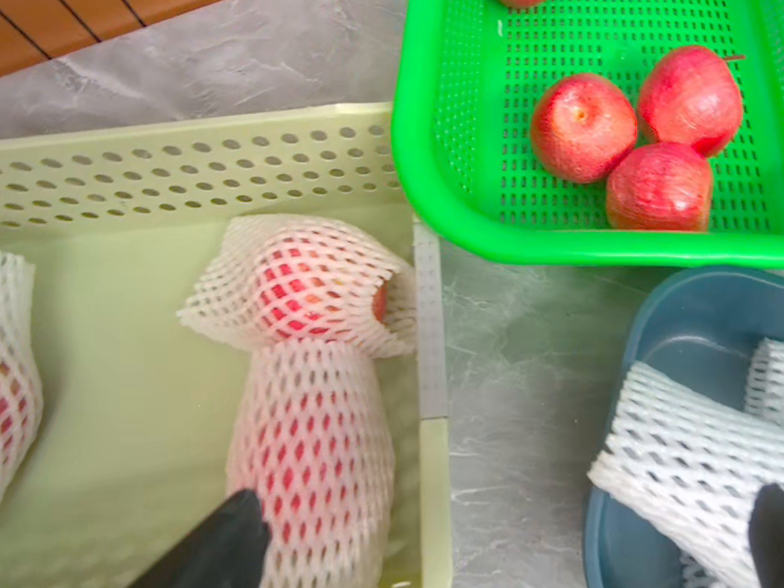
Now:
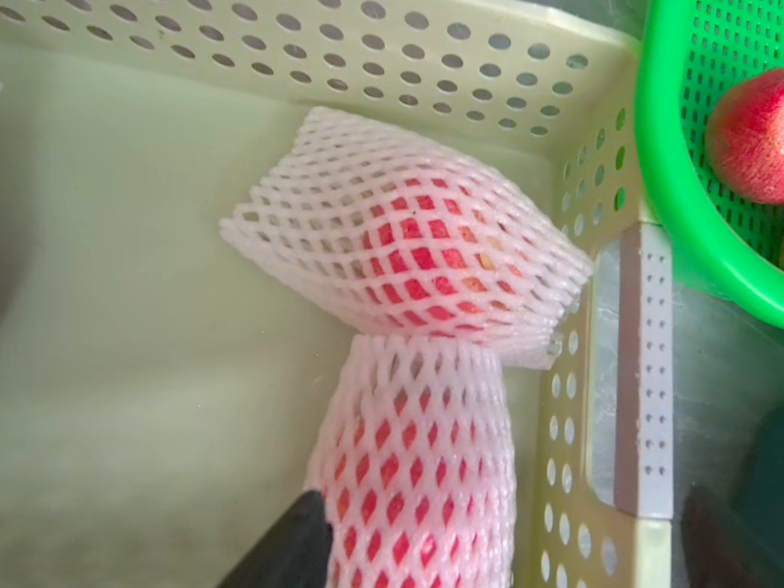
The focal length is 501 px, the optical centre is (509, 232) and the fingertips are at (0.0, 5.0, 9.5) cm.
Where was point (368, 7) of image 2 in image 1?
[227, 143]
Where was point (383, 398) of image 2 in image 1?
[260, 389]
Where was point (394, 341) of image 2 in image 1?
[266, 352]
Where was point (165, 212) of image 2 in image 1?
[147, 318]
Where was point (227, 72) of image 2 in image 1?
[174, 214]
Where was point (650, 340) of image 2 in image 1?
[423, 300]
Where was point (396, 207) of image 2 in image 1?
[261, 263]
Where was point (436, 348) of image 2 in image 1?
[291, 348]
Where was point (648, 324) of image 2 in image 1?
[421, 289]
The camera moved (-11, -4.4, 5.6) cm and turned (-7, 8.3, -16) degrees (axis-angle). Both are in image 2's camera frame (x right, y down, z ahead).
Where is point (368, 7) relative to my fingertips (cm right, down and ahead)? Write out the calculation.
Match in image 1: (227, 143)
Lens distortion: small
With the camera's turn undone = (227, 143) rotated by (7, -8.3, 16) degrees = (160, -31)
Disparity in x = 160 − 368 = -208 px
Pixels from centre = 160 − 509 = -349 px
Depth = (focal length × move right − pixels from centre × move ahead) / disparity = (501 × (-11) − (-349) × 5.6) / (-208) = (-5511 − (-1954.4)) / (-208) = -3556.6 / (-208) = 17.1 cm
Right of the camera ≈ -4.8 cm
Down from the camera ≈ -7.2 cm
Offset = (right, down, depth) − fingertips = (-4.8, -7.2, 17.1) − (0.0, 5.0, 9.5) = (-4.8, -12.2, 7.6) cm
Would the fingertips close on that exact spot? no
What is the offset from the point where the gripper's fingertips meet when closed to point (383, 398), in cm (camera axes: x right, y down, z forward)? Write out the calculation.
Match in image 1: (260, 389)
Lens distortion: small
With the camera's turn undone = (260, 389) rotated by (7, -8.3, 16) degrees = (141, 247)
Disparity in x = 141 − 383 = -242 px
Pixels from centre = 141 − 509 = -368 px
Depth = (focal length × move right − pixels from centre × move ahead) / disparity = (501 × (-11) − (-368) × 5.6) / (-242) = (-5511 − (-2060.8)) / (-242) = -3450.2 / (-242) = 14.3 cm
Right of the camera ≈ -3.6 cm
Down from the camera ≈ 4.5 cm
Offset = (right, down, depth) − fingertips = (-3.6, 4.5, 14.3) − (0.0, 5.0, 9.5) = (-3.6, -0.5, 4.8) cm
Would the fingertips close on that exact spot? no
